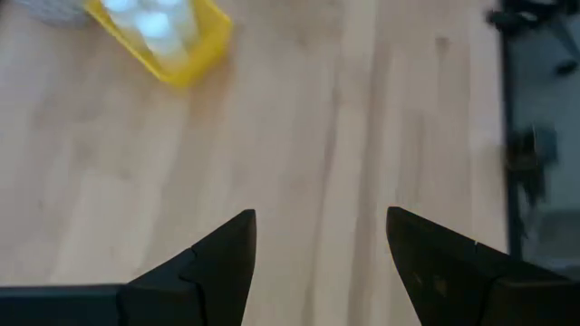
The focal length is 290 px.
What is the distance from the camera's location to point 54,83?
1.259 feet

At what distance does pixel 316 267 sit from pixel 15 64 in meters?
0.473

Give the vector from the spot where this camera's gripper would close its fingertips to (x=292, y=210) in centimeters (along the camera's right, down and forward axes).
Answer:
(-1.0, 3.4, 24.5)

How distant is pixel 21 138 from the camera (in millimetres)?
361

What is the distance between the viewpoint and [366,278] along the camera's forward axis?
33.7 centimetres

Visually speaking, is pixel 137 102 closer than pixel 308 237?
No

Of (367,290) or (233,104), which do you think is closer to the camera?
(367,290)

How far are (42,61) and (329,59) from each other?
0.392 metres

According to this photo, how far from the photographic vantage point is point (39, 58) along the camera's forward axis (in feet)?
1.288

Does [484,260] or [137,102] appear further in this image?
[137,102]

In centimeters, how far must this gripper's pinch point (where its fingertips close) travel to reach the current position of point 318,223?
24.8

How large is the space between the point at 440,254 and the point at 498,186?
38.0 centimetres

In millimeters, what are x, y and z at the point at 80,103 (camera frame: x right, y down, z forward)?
(-276, -82, 378)

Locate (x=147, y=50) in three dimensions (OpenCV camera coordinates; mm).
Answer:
(-193, -155, 388)

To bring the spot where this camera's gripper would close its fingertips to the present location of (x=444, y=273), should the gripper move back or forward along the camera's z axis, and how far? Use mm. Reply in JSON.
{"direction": "back", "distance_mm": 38}

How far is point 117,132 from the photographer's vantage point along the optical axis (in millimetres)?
369

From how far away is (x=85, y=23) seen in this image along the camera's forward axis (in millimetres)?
411

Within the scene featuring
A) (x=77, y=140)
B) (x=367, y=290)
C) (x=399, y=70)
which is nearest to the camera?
(x=367, y=290)

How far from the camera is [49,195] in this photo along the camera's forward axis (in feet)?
1.130

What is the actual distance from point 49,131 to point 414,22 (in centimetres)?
53.2

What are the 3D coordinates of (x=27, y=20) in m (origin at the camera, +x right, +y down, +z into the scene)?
(-0.371, -0.205, 0.408)

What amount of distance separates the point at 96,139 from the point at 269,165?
22.0cm

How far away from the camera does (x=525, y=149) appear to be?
1.188ft

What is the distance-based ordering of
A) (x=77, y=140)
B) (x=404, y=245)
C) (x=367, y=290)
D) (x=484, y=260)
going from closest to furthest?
1. (x=484, y=260)
2. (x=404, y=245)
3. (x=367, y=290)
4. (x=77, y=140)

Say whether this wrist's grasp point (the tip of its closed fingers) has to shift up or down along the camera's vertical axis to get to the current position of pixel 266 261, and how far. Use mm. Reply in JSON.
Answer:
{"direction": "down", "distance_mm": 90}

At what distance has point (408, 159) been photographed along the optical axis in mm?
379

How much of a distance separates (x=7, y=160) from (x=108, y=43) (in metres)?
0.195
